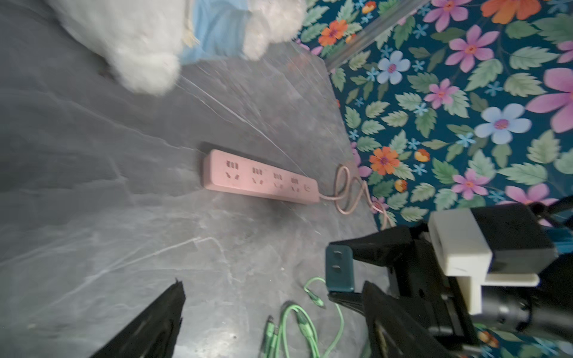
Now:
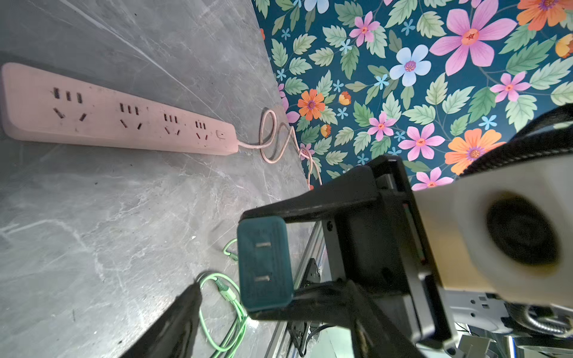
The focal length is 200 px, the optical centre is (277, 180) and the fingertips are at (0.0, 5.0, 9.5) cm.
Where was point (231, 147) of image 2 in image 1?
[313, 198]
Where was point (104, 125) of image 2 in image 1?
[246, 181]
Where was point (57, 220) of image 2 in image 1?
[215, 238]
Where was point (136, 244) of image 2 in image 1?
[249, 265]
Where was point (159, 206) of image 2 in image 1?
[263, 239]
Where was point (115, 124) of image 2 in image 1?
[250, 181]
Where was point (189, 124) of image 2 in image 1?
[288, 180]
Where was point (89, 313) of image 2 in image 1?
[222, 307]
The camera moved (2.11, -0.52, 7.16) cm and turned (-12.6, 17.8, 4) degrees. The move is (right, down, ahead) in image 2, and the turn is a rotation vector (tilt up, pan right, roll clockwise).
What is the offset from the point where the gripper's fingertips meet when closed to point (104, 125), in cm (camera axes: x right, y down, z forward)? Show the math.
Match in image 1: (246, 181)
Lens distortion: small
With the camera's turn undone = (246, 181) rotated by (12.6, -17.8, -4) degrees = (173, 139)
Shift in x = 173 - 104 = 69 px
Pixels from centre = 173 - 277 = -104 px
Depth = (focal length * move right - pixels from centre * move ahead) / shift = (200 * 2.11 - (-104) * 7.16) / 69 = (422 - (-744.64)) / 69 = 1166.64 / 69 = 16.9 cm
Right of the camera: about -14.5 cm
Down from the camera: about -4.4 cm
From the fingertips = (right, down, depth) - fingertips = (-14.5, -4.4, 16.9) - (0.0, 5.0, 9.5) = (-14.5, -9.4, 7.4) cm
Between the fingers? no
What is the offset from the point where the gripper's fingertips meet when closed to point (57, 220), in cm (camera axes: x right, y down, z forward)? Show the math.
Match in image 1: (215, 238)
Lens distortion: small
With the camera's turn undone = (215, 238) rotated by (12.6, -17.8, -4) degrees = (145, 204)
Shift in x = 145 - 57 = 88 px
Pixels from centre = 145 - 277 = -132 px
Depth = (focal length * move right - pixels from centre * move ahead) / shift = (200 * 2.11 - (-132) * 7.16) / 88 = (422 - (-945.12)) / 88 = 1367.12 / 88 = 15.5 cm
Right of the camera: about -17.1 cm
Down from the camera: about 2.9 cm
From the fingertips = (right, down, depth) - fingertips = (-17.1, 2.9, 15.5) - (0.0, 5.0, 9.5) = (-17.1, -2.1, 6.0) cm
Between the fingers? no
